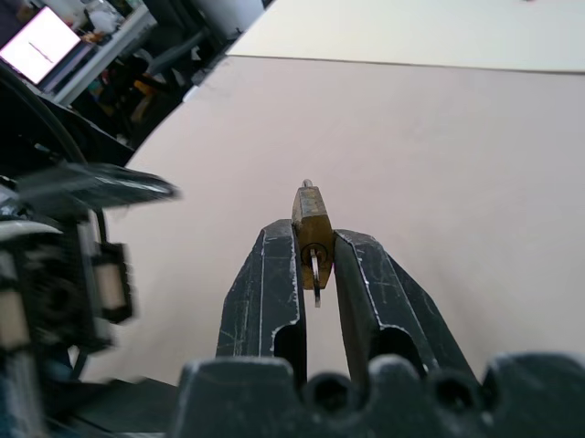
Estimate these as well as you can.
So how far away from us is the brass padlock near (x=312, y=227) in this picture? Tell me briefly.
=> About 3.8 inches from the camera.
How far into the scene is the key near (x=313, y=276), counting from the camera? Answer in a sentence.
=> It's about 3.8 inches away.
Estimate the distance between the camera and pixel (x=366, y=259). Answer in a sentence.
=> Its depth is about 3.0 inches.
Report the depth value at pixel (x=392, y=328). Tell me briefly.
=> Close to 2.4 inches.
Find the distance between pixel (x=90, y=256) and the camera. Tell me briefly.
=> Depth: 5.3 inches.
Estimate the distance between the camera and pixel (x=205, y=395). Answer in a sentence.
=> It's roughly 2.1 inches from the lens.
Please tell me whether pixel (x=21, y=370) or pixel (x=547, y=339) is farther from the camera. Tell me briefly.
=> Farther: pixel (x=547, y=339)
